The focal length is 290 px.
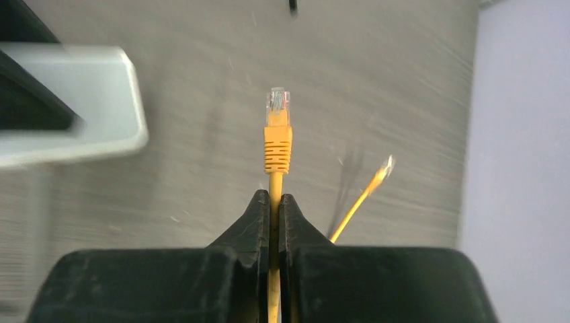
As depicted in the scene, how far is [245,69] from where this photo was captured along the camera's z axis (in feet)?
0.948

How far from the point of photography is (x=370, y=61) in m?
0.382

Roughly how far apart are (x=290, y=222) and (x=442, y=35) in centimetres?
51.2

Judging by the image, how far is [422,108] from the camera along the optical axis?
1.428 feet

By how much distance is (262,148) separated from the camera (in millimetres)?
296

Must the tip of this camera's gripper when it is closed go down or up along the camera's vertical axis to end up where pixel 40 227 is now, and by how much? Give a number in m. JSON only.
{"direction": "down", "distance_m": 0.026}

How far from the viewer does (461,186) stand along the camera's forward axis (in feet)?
1.579

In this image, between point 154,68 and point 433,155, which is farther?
point 433,155

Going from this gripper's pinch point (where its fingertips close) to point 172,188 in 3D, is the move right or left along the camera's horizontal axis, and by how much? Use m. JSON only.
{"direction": "left", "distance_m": 0.091}

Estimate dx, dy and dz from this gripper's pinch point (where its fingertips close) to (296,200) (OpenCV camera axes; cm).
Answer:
(1.9, 2.0, 16.5)

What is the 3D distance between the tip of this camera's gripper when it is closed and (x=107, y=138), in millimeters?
131

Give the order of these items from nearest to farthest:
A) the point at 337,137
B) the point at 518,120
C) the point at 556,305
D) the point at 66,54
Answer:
the point at 66,54 < the point at 337,137 < the point at 556,305 < the point at 518,120

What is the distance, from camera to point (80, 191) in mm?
216

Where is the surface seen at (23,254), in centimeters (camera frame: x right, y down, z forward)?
(-17.8, 6.1, 19.9)

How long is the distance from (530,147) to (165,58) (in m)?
0.541

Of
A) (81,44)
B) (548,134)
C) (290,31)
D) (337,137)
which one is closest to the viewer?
(81,44)

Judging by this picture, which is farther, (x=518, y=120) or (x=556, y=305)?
(x=518, y=120)

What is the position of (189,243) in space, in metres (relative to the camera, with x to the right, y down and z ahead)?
(-0.081, 0.069, 0.256)

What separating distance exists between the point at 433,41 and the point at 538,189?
0.910 ft

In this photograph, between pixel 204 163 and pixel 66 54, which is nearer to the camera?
pixel 66 54

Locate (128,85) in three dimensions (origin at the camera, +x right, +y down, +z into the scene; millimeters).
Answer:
(-110, -58, 207)

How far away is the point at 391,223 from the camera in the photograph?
390mm

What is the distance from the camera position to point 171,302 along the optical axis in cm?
3.1

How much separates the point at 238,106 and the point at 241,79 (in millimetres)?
27

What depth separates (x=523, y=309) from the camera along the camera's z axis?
1.370 ft

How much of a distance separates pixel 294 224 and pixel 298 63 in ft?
0.857

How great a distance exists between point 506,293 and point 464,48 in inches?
16.02
